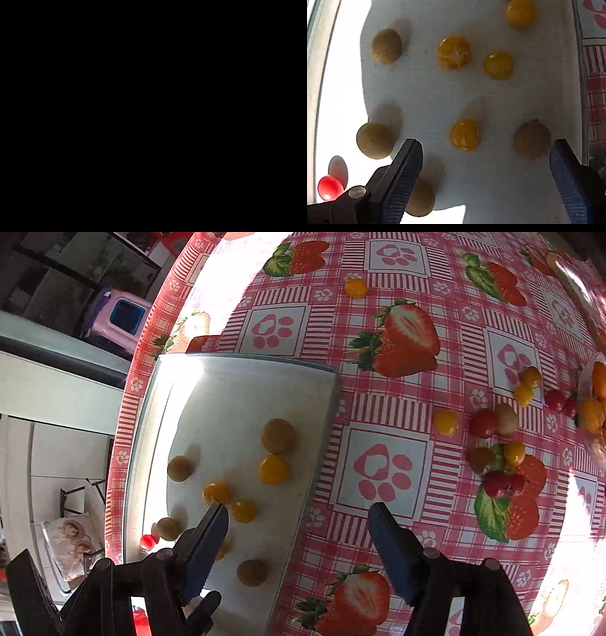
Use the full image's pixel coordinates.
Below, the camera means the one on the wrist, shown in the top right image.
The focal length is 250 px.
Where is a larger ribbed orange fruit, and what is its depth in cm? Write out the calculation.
Pixel: (454, 52)
Edges: (437, 56), (470, 47)
Span in pixels = √((470 − 437)² + (56 − 47)²) = 34 px
Physical span ≈ 2.4 cm
Distance = focal length × physical span / span in pixels = 250 × 2.4 / 34 = 17.6 cm
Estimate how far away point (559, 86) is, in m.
0.184
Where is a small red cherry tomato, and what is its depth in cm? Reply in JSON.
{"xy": [330, 187], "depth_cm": 14.7}
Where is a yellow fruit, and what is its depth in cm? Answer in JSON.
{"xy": [498, 64], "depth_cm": 17.1}
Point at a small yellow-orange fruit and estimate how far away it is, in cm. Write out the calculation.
Pixel: (465, 135)
Edges: (463, 119), (465, 151)
Span in pixels = √((465 − 463)² + (151 − 119)²) = 32 px
Physical span ≈ 2.1 cm
Distance = focal length × physical span / span in pixels = 250 × 2.1 / 32 = 16.4 cm
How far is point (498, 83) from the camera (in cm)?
18.4
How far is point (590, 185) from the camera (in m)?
0.080
